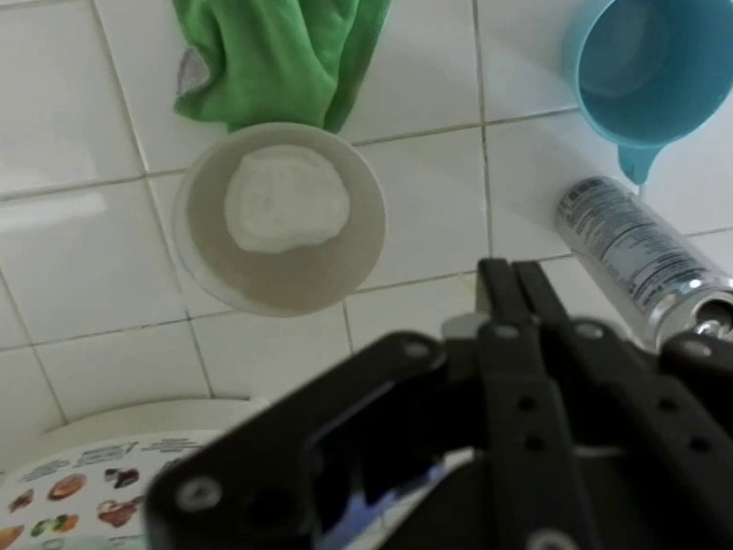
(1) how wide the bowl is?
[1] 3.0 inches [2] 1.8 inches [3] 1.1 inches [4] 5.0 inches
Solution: 4
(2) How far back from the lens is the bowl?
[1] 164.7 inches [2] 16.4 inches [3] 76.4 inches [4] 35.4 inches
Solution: 2
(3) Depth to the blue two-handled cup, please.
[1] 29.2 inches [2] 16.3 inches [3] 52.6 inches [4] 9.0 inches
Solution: 2
